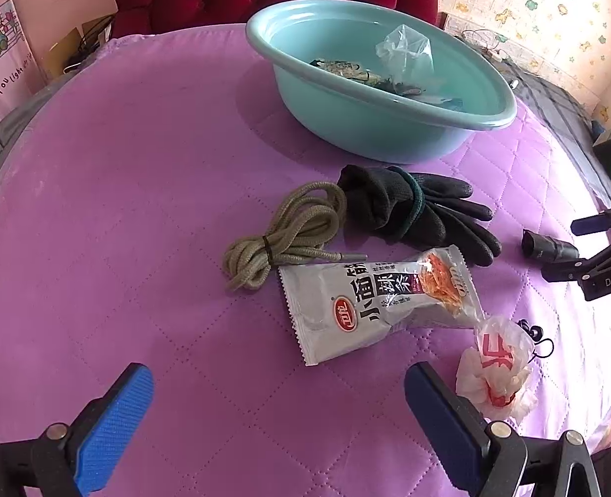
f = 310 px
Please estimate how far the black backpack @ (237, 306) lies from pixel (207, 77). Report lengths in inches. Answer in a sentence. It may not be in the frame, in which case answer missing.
missing
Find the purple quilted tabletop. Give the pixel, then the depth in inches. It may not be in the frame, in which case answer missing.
(93, 213), 8.4 inches
